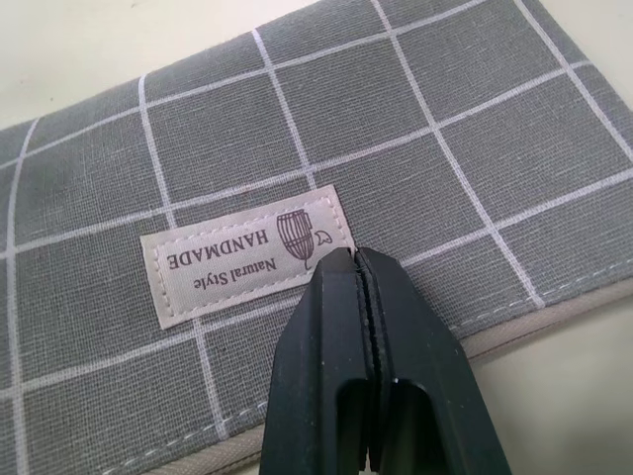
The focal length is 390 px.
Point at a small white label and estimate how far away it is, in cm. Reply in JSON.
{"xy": [245, 254], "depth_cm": 10.5}
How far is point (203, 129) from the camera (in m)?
0.119
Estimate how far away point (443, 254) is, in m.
0.099
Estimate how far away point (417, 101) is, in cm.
11.6
